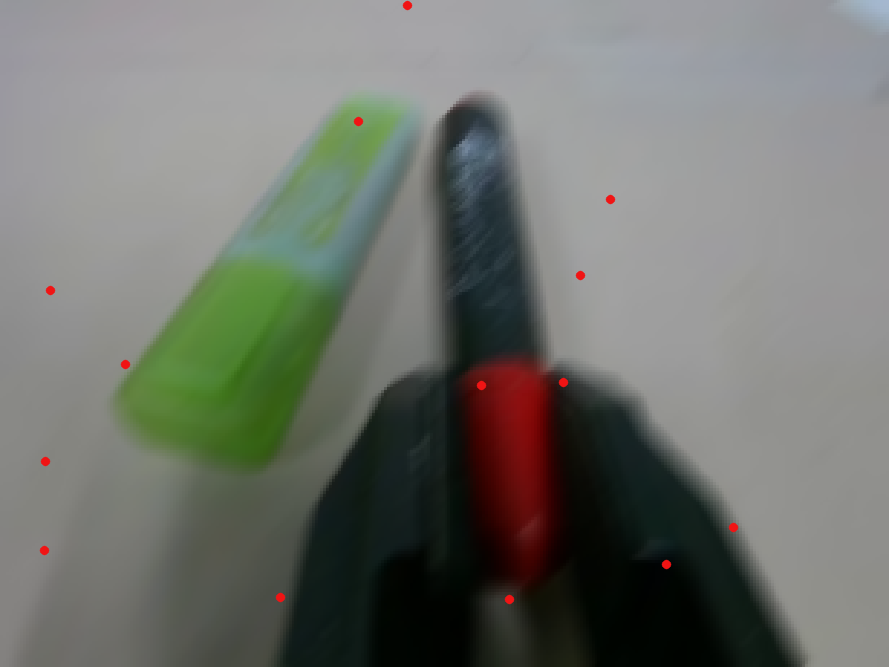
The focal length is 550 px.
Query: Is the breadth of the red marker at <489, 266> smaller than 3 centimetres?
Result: Yes
